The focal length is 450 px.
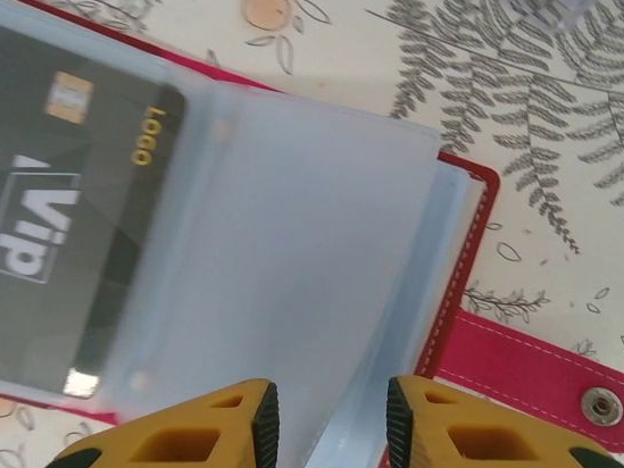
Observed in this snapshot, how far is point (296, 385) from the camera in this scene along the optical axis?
124mm

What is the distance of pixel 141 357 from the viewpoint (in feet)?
0.42

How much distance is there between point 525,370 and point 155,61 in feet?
0.45

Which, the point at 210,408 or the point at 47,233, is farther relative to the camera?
the point at 47,233

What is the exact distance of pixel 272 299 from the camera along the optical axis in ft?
0.41

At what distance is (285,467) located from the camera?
121 millimetres

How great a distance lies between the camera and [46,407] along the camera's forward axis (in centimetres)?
12.9

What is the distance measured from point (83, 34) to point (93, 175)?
1.42 inches

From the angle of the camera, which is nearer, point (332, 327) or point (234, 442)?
point (234, 442)

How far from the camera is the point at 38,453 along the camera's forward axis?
0.428ft

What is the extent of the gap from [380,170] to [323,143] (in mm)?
18

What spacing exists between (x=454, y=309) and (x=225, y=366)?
6.9cm

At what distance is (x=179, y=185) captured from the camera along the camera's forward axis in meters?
0.12

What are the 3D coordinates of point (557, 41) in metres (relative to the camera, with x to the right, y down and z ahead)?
(0.074, -0.058, 0.131)

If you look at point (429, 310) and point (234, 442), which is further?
point (429, 310)

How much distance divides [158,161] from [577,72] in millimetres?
125

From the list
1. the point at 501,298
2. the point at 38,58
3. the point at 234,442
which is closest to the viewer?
the point at 234,442

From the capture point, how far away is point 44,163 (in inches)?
4.55

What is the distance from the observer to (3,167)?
11.5 centimetres

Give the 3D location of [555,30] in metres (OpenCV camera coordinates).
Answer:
(0.073, -0.061, 0.130)

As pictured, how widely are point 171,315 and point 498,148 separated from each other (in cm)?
10.8

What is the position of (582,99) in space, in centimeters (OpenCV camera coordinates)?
(8.2, -4.1, 13.2)

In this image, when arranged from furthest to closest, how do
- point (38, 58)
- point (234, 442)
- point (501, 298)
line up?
1. point (501, 298)
2. point (38, 58)
3. point (234, 442)
